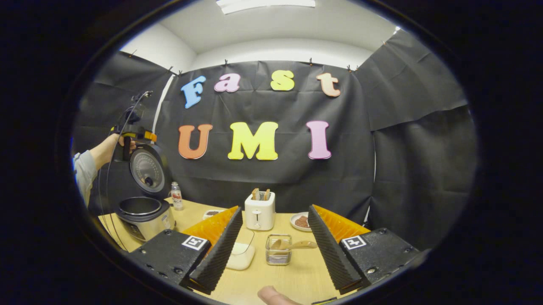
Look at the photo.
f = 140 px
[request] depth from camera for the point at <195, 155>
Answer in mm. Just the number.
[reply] 896
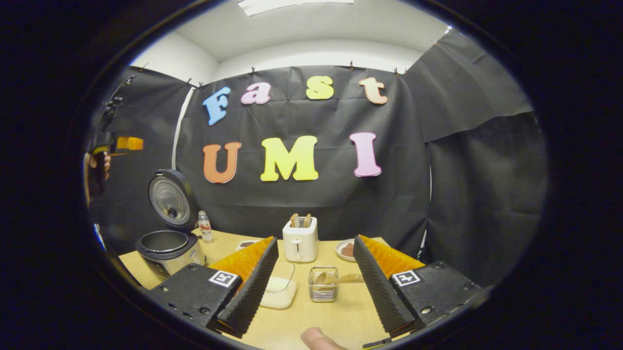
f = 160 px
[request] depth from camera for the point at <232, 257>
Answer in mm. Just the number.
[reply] 96
